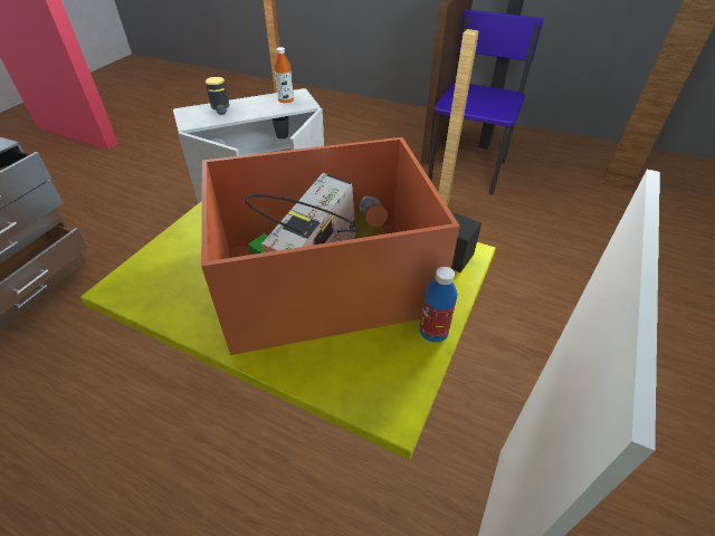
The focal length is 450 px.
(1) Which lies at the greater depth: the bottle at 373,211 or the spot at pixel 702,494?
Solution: The spot at pixel 702,494.
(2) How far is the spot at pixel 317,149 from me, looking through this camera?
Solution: 0.89 m.
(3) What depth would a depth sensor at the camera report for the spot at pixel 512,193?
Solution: 2.68 m.
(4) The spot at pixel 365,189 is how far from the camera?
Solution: 0.99 m.
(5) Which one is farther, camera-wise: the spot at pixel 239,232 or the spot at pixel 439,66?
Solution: The spot at pixel 439,66.
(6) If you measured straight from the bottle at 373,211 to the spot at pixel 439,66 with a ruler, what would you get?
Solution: 1.90 m.
